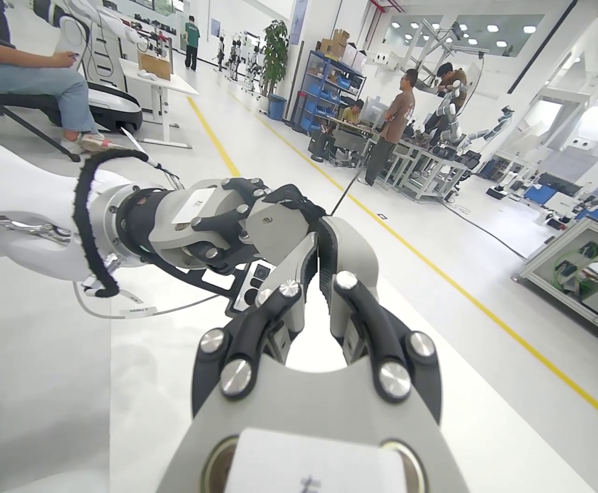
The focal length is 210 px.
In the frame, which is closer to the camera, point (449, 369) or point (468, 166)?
point (449, 369)

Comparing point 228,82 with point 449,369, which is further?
point 228,82

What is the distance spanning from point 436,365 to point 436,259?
8.583 ft

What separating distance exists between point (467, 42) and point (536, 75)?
62.85 inches

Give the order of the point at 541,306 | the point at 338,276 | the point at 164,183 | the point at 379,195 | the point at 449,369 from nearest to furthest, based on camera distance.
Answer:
the point at 338,276
the point at 449,369
the point at 164,183
the point at 541,306
the point at 379,195

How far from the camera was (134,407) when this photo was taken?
256mm

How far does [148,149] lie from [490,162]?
730.2 centimetres

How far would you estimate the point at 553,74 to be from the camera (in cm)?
390.7

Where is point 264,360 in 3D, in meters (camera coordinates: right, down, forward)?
(-0.016, 0.040, 0.064)

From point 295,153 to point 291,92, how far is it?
2101mm

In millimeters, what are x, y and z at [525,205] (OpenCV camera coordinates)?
(5279, -640, 5268)

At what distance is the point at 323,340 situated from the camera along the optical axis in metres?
0.411

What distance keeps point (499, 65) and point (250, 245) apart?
6630 mm

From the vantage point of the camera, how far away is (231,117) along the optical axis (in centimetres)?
397.3

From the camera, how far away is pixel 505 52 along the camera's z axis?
4.246 m

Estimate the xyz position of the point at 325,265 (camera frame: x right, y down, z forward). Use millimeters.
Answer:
(5, 18, 111)

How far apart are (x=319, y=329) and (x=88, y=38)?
2.997 meters

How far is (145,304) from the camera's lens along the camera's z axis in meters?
0.353

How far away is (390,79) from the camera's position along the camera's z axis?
489.4 cm

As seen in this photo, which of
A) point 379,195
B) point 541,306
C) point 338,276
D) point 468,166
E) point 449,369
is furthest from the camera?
point 468,166

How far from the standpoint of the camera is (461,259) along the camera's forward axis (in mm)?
2502

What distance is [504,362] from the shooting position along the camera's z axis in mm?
1442
